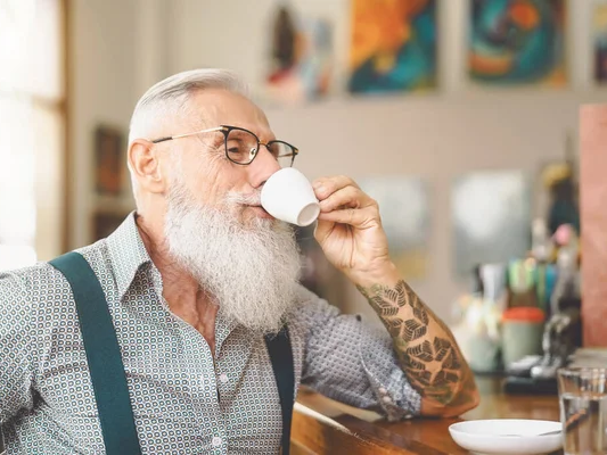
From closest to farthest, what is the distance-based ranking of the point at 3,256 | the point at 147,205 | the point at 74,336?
the point at 74,336 → the point at 147,205 → the point at 3,256

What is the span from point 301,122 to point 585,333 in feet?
16.9

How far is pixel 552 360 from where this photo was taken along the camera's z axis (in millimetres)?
2113

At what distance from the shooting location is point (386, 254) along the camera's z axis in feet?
5.77

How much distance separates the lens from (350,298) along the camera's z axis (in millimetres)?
6831

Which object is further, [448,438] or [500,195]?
[500,195]

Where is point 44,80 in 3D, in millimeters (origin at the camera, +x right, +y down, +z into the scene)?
(-1953, -1114, 5964)

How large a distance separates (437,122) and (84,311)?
18.5 feet

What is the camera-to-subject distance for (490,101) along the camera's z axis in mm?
6699

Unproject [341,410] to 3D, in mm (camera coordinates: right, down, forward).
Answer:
(92, 447, 1920)

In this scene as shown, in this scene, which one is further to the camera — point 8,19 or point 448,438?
point 8,19

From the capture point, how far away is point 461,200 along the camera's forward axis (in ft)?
22.2

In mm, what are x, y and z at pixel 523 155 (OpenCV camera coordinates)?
(1860, -612, 6617)

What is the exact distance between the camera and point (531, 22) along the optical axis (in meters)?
6.60

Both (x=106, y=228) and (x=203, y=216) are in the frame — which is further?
(x=106, y=228)

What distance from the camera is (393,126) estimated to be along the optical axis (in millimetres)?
6914

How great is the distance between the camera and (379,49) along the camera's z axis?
6924 mm

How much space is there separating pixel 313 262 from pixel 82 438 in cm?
502

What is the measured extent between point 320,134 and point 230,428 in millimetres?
5625

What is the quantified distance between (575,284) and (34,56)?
4.46 metres

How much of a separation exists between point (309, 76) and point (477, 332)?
195 inches

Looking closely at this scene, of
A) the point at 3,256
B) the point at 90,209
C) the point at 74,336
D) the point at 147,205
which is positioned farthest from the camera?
the point at 90,209

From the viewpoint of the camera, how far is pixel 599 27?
651cm
